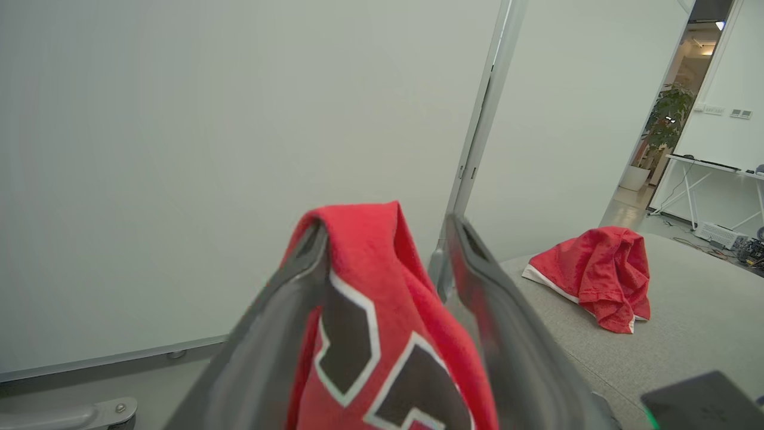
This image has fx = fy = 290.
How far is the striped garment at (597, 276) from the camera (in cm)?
48.0
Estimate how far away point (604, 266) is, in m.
0.468
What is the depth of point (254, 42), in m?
0.461
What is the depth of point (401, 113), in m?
0.650
